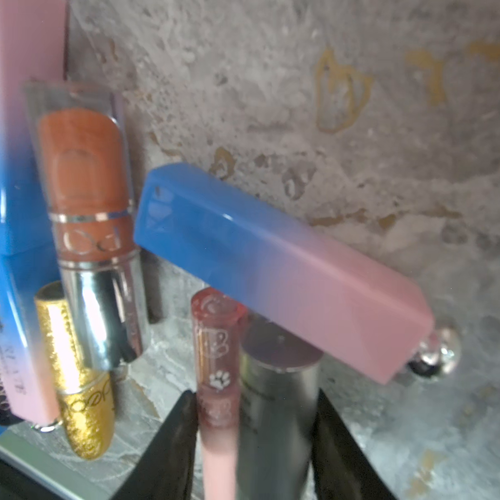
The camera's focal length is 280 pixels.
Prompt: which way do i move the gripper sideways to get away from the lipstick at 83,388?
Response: Right

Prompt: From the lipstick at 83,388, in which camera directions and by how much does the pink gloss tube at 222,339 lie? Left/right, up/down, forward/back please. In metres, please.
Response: Right by 0.053 metres; up by 0.024 metres; back by 0.024 metres

